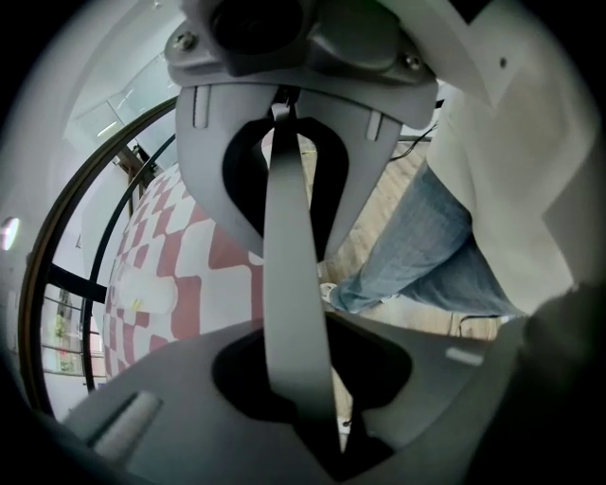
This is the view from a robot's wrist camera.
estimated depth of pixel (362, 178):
3.1 inches
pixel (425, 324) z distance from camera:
24.0 inches
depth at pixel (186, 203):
9.5 inches
